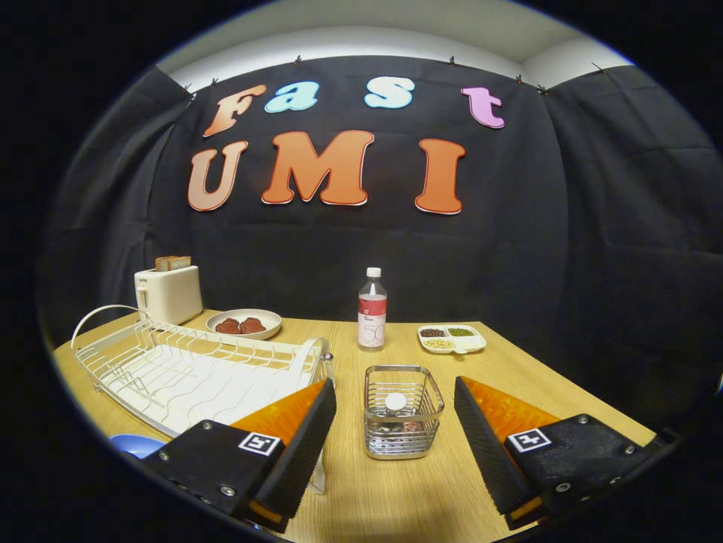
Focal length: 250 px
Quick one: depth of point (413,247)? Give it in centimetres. Around 72.9 centimetres.
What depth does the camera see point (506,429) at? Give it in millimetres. Estimated at 69 millimetres.
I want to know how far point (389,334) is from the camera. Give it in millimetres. Close to 591 millimetres.
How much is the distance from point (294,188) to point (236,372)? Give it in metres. It's about 0.611 metres.
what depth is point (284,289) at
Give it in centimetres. It's about 75.5 centimetres away.
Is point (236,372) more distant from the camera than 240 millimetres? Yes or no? Yes
